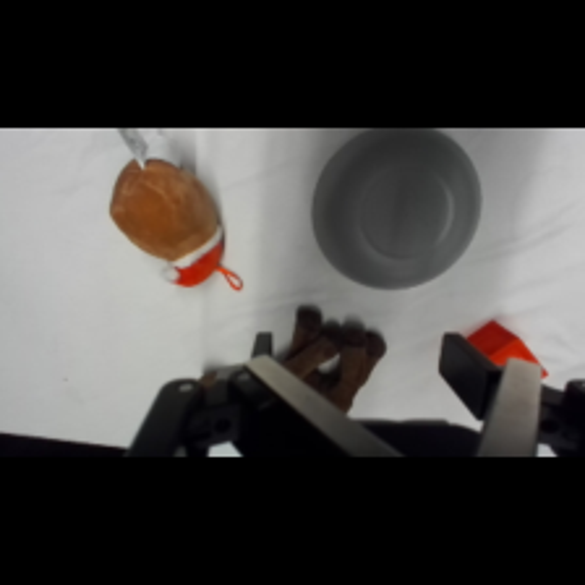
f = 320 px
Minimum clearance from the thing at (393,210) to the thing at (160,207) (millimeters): 96
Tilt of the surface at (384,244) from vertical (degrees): 85
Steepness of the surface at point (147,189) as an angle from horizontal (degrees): 14
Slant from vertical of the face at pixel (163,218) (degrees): 75
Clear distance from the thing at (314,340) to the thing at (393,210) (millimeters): 62
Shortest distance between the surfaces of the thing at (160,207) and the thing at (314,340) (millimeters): 75
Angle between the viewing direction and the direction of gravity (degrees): 16
